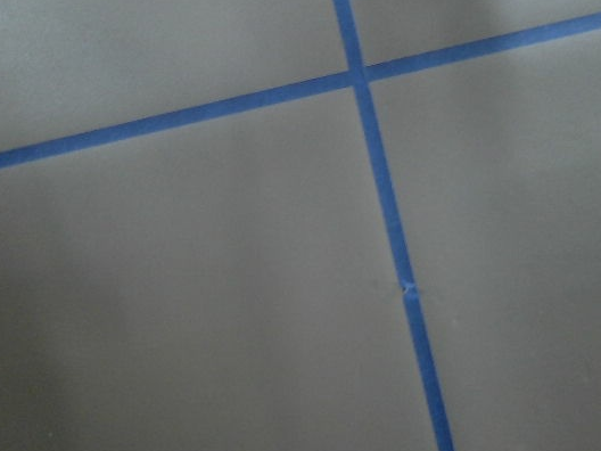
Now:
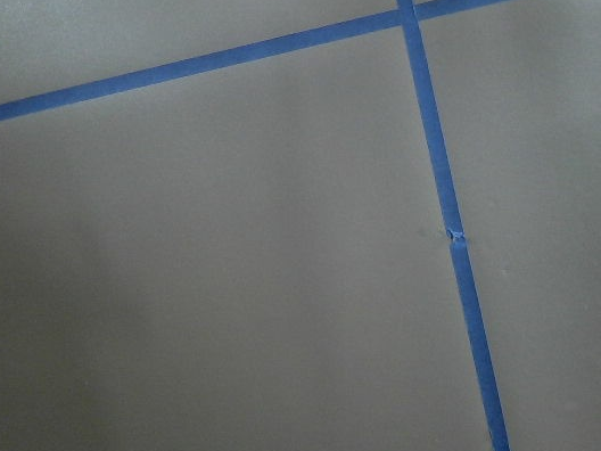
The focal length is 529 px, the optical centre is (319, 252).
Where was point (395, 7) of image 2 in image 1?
[346, 69]
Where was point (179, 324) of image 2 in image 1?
[141, 377]
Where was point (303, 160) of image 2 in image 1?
[260, 216]
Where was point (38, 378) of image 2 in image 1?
[1, 434]
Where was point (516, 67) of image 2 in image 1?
[462, 126]
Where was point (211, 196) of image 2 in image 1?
[170, 252]
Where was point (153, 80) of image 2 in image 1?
[111, 139]
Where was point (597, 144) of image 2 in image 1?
[539, 198]
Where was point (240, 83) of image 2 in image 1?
[198, 142]
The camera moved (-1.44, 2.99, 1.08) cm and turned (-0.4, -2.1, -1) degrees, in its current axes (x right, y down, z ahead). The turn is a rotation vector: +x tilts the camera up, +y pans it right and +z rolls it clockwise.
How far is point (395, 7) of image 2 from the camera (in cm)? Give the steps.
In image 1: (346, 69)
Lens distortion: small
With the camera's turn undone = (346, 69) rotated by (0.4, 2.1, 1) degrees = (369, 65)
Parallax in y = 65 - 7 = 58 px
Pixels from centre = 65 - 252 = -187 px
Depth = (focal length * move down - pixels from centre * move ahead) / parallax = (529 * 2.99 - (-187) * 1.08) / 58 = (1581.71 - (-201.96)) / 58 = 1783.67 / 58 = 30.8 cm
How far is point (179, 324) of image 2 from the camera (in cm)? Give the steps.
In image 1: (141, 377)
Lens distortion: small
With the camera's turn undone = (141, 377) rotated by (0.4, 2.1, 1) degrees = (161, 369)
Parallax in y = 369 - 324 = 45 px
Pixels from centre = 369 - 252 = 117 px
Depth = (focal length * move down - pixels from centre * move ahead) / parallax = (529 * 2.99 - 117 * 1.08) / 45 = (1581.71 - 126.36) / 45 = 1455.35 / 45 = 32.3 cm
